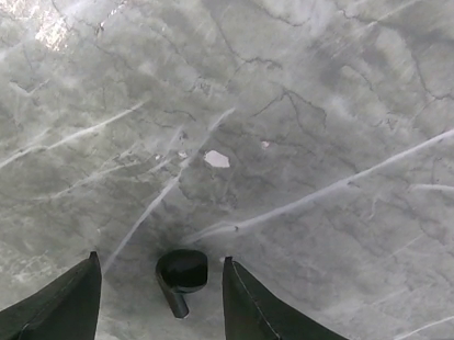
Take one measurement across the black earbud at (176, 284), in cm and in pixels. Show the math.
Real span ≈ 1.6 cm
Endpoints: (159, 284), (205, 284)
Span in the image = 205 - 159 = 46 px
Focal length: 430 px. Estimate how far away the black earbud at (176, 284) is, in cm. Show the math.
Distance from the camera = focal length · real span / span in the image = 430 · 1.6 / 46 = 15.0 cm
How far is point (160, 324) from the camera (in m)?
0.170
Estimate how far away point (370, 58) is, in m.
0.118
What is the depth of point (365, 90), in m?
0.123
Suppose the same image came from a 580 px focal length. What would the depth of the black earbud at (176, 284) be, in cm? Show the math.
Distance from the camera = focal length · real span / span in the image = 580 · 1.6 / 46 = 20.2 cm
